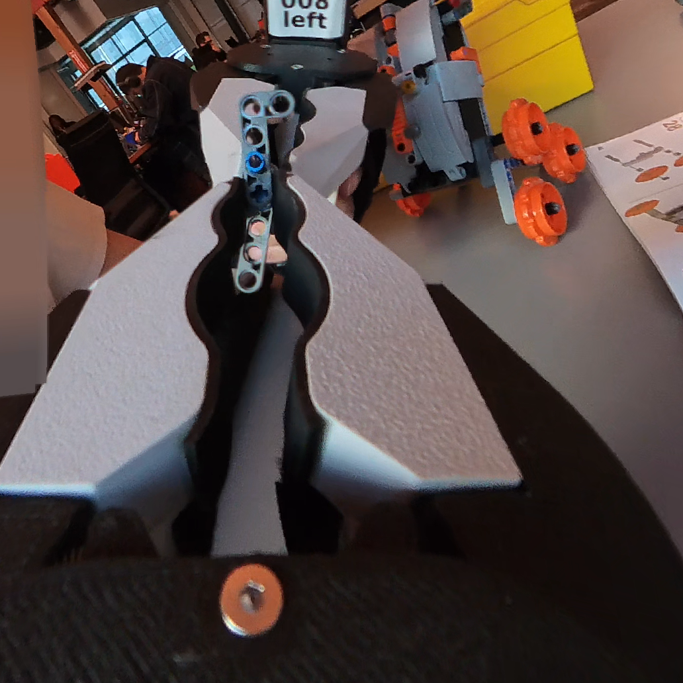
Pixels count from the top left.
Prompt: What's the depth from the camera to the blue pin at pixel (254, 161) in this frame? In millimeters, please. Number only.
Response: 138

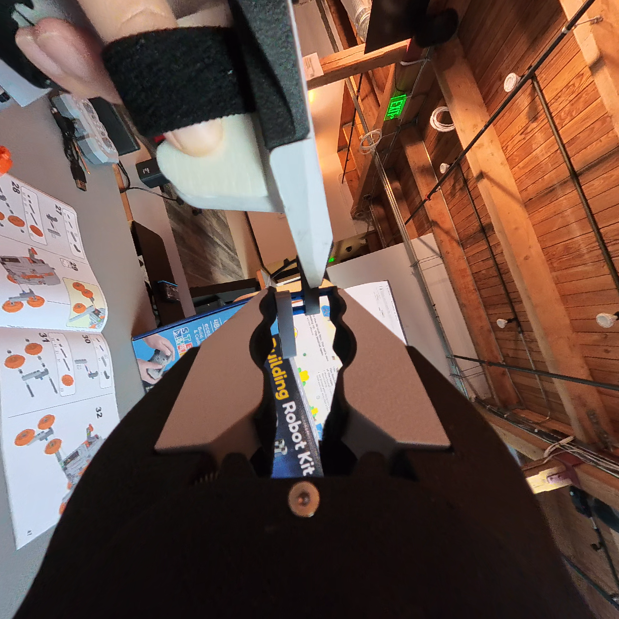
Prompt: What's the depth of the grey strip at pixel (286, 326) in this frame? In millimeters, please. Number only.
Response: 139

